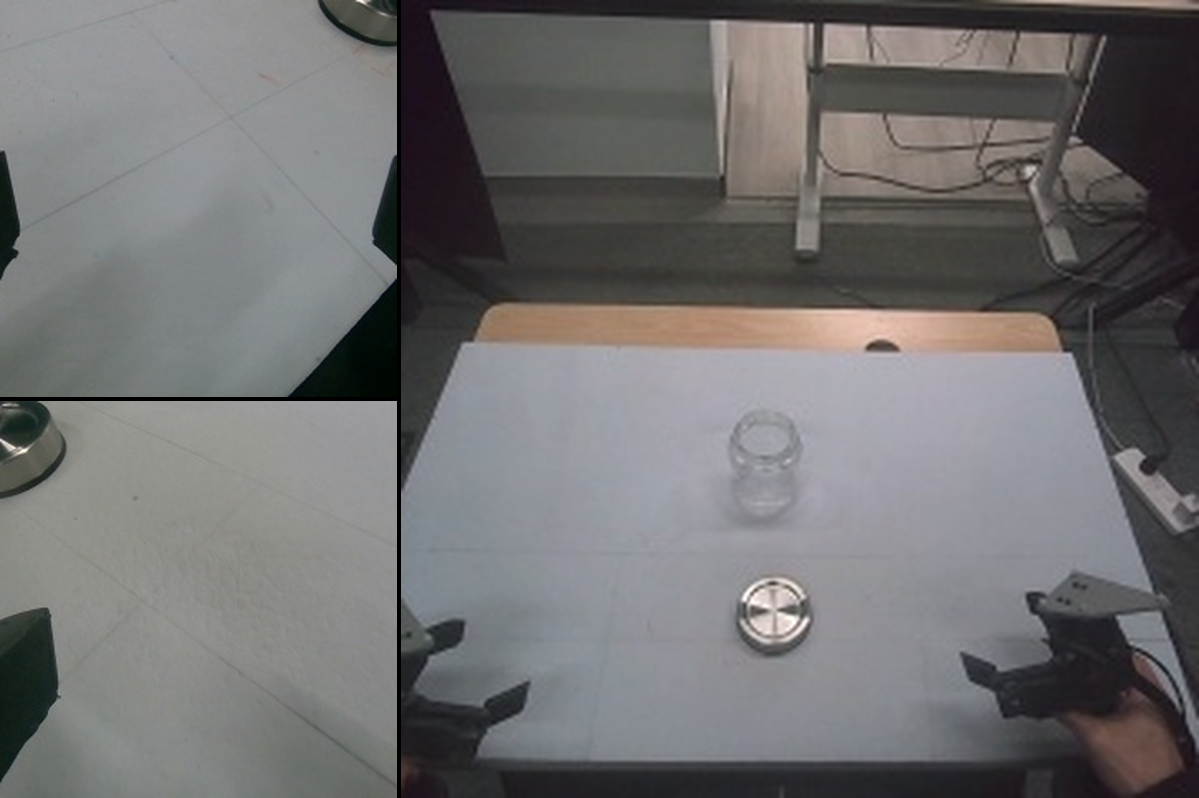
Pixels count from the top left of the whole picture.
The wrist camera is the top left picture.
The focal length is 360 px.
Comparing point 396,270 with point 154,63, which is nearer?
point 396,270

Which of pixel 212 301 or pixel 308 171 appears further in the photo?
pixel 308 171

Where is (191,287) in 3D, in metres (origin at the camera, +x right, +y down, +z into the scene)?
(-0.003, 0.034, 0.139)

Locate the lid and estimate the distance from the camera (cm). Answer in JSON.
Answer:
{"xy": [376, 17], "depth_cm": 23.8}

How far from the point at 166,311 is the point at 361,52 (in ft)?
0.706

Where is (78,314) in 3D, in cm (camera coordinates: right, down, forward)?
(-4.2, 4.1, 12.4)

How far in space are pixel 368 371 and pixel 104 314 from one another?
101 millimetres

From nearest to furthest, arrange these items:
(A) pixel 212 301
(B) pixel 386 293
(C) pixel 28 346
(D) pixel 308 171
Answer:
1. (C) pixel 28 346
2. (A) pixel 212 301
3. (B) pixel 386 293
4. (D) pixel 308 171

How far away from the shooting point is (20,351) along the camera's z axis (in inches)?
4.48

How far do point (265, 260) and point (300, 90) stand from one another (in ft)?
0.363

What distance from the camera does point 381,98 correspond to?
0.226 meters

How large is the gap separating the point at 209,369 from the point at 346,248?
83 millimetres

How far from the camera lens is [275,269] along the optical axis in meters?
0.152

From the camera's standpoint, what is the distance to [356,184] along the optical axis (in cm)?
18.7

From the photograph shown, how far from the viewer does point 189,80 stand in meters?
0.195

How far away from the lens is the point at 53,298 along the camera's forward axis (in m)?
0.124

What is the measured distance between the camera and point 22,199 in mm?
139

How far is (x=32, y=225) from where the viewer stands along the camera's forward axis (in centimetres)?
13.5
